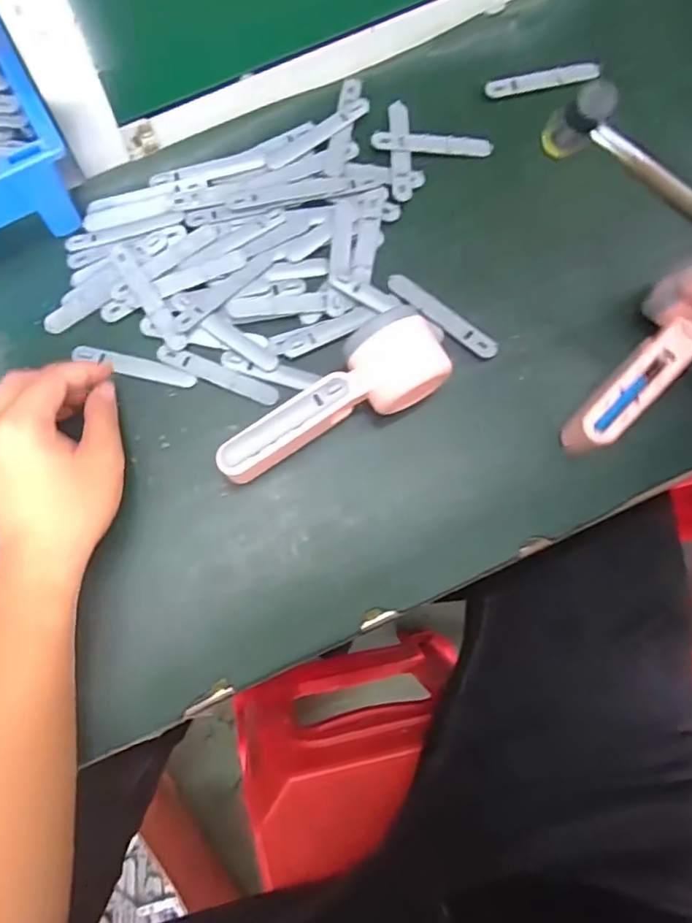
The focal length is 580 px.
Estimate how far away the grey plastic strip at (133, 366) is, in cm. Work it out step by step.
Endpoints: (72, 352), (197, 381)
True span: about 9.5 cm
Span in the image = sqrt((197 - 72)^2 + (381 - 352)^2) = 128 px
Distance from the camera = focal length * true span / span in the image = 580 * 9.5 / 128 = 43.0 cm
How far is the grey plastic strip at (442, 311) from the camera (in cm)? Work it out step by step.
Endpoints: (388, 278), (495, 356)
True span: about 9.8 cm
Span in the image = sqrt((495 - 388)^2 + (356 - 278)^2) = 132 px
Distance from the camera = focal length * true span / span in the image = 580 * 9.8 / 132 = 43.1 cm
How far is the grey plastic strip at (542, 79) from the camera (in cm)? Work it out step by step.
Endpoints: (483, 92), (600, 69)
True span: about 9.6 cm
Span in the image = sqrt((600 - 483)^2 + (92 - 69)^2) = 119 px
Distance from the camera = focal length * true span / span in the image = 580 * 9.6 / 119 = 46.8 cm
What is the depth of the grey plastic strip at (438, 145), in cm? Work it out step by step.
Endpoints: (370, 141), (493, 148)
True span: about 9.7 cm
Span in the image = sqrt((493 - 370)^2 + (148 - 141)^2) = 123 px
Distance from the camera = focal length * true span / span in the image = 580 * 9.7 / 123 = 45.7 cm
